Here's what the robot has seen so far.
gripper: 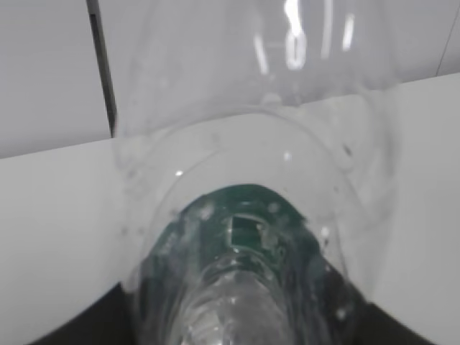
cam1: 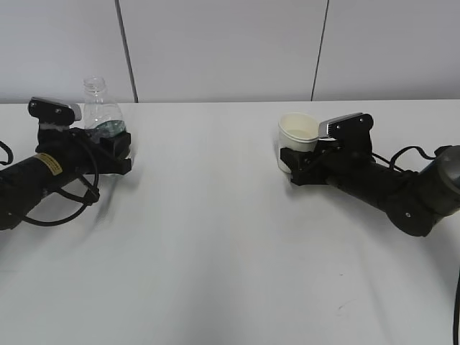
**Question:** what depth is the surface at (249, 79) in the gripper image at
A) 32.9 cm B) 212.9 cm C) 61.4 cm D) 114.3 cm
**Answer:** A

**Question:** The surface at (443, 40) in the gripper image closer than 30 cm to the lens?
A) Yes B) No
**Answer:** B

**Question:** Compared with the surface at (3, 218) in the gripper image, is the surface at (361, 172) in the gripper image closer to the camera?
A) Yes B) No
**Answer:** B

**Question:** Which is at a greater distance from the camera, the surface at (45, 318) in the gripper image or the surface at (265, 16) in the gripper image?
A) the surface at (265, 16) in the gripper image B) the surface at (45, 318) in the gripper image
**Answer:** A

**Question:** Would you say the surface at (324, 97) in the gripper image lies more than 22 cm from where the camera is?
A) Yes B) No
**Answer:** A

